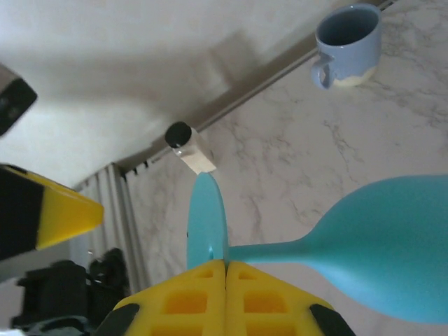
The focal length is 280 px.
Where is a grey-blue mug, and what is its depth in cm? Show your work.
Location: (348, 33)
Edge pixels: (317, 45), (380, 47)
Apparent span = sqrt((380 - 317)**2 + (47 - 45)**2) = 63 px
Real span ~ 9.1 cm
Distance from the camera = focal length * real span / apparent span = 280 * 9.1 / 63 = 40.4 cm
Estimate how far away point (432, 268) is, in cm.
11.9
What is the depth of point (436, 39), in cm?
43.3
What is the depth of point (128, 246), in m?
0.50
